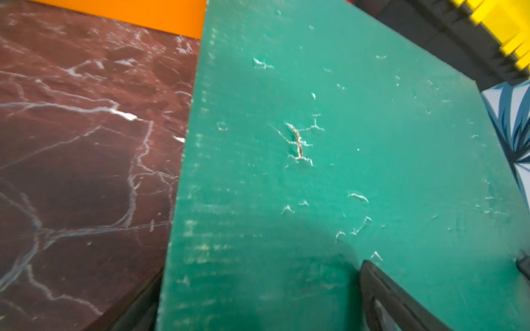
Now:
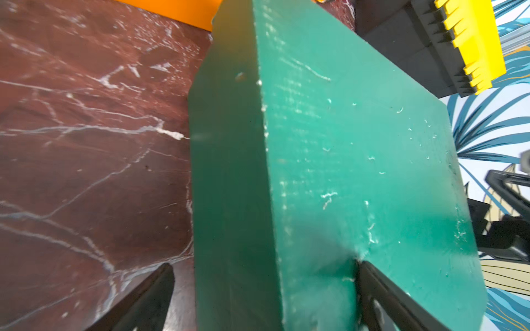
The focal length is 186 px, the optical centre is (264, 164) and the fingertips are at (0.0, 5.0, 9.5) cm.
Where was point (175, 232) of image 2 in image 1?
[111, 202]
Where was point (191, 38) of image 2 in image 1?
[158, 40]
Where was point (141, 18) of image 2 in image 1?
[114, 26]
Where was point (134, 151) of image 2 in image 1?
[85, 126]
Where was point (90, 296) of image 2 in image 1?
[12, 248]
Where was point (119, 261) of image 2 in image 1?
[48, 220]
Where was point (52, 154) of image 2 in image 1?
[13, 122]
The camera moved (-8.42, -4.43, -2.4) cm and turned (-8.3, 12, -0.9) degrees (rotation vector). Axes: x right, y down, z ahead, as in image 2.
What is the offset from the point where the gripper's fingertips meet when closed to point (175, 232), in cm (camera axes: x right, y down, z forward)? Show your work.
Match in image 1: (111, 202)
Lens distortion: small
With the camera's turn undone = (111, 202) rotated by (8.3, -12, 0.9) degrees = (35, 177)
Parallax in x = 35 - 175 = -140 px
Pixels from centre = 35 - 264 = -229 px
Depth = (focal length * move right - pixels from centre * move ahead) / parallax = (186 * (-8.42) - (-229) * (-2.4)) / (-140) = (-1566.12 - 549.6) / (-140) = -2115.72 / (-140) = 15.1 cm
Right of the camera: about -7.3 cm
Down from the camera: about 5.1 cm
From the fingertips = (right, down, depth) - fingertips = (-7.3, 5.1, 15.1) - (0.0, 5.0, 9.5) = (-7.3, 0.1, 5.6) cm
Between the fingers? no
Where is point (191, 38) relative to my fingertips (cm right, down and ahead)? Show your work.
Match in image 1: (158, 40)
Lens distortion: small
With the camera's turn undone = (158, 40) rotated by (8.3, -12, 0.9) degrees = (81, -34)
Parallax in x = 81 - 191 = -110 px
Pixels from centre = 81 - 264 = -183 px
Depth = (focal length * move right - pixels from centre * move ahead) / parallax = (186 * (-8.42) - (-183) * (-2.4)) / (-110) = (-1566.12 - 439.2) / (-110) = -2005.32 / (-110) = 18.2 cm
Right of the camera: about -7.3 cm
Down from the camera: about -11.6 cm
From the fingertips = (right, down, depth) - fingertips = (-7.3, -11.6, 18.2) - (0.0, 5.0, 9.5) = (-7.3, -16.6, 8.7) cm
Between the fingers? no
